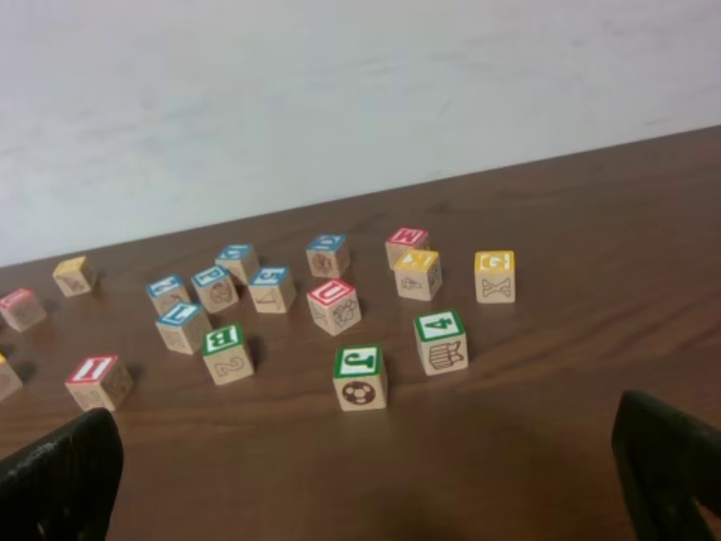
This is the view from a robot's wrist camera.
**Question:** Keeping the yellow-faced cube at x=416, y=268 where it is, which way must the blue-lettered cube at x=184, y=323 be moved to reach it, right or left?
**Answer:** Right.

**Question:** Does the yellow-faced cube at x=416, y=268 have a width above 0.8 in?
**Answer:** Yes.

**Question:** With fingers that open to 0.76 in, is the blue-lettered cube at x=184, y=323 too wide for the gripper to close around it?
**Answer:** Yes.

